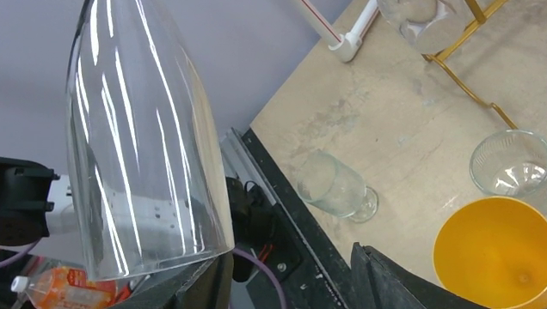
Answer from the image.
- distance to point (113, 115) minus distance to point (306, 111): -0.571 m
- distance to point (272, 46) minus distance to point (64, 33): 0.156 m
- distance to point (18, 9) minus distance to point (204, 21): -0.117 m
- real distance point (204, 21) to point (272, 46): 0.150 m
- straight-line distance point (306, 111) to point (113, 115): 0.588 m
